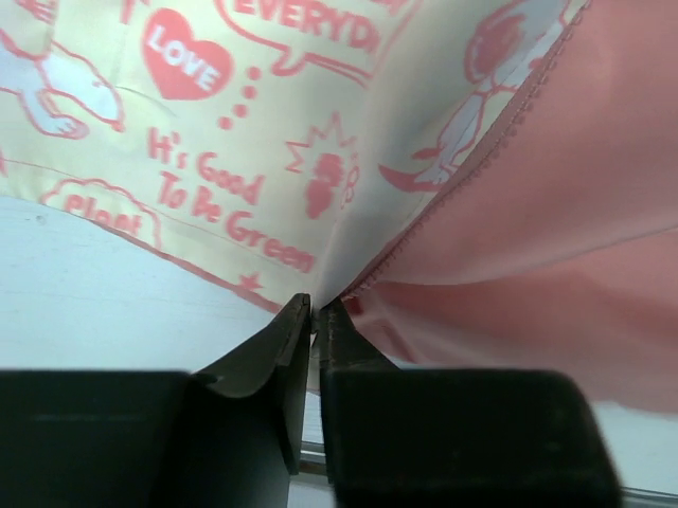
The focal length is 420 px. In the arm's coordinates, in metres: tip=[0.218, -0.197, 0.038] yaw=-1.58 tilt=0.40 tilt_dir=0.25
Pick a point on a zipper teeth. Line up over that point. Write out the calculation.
Zipper teeth: pixel (485, 152)
Spot straight below the gripper: (321, 282)
Error right in the image ≈ 0.055 m
Error up in the image ≈ 0.051 m
Image right, in the arm's axes = (cos(yaw), sin(yaw)) = (cos(-1.58), sin(-1.58)) = (-0.009, -1.000)
Image up, in the arm's axes = (-sin(yaw), cos(yaw)) = (1.000, -0.009)
Move = error right × image right + error up × image up = 0.055 × (-0.009, -1.000) + 0.051 × (1.000, -0.009) = (0.051, -0.055) m
New position = tip + move = (0.218, -0.197) + (0.051, -0.055) = (0.269, -0.252) m
Distance to move = √(0.051² + (-0.055)²) = 0.075 m
Lined up before moving (within 0.02 m)? 0.075 ≥ 0.02, so no
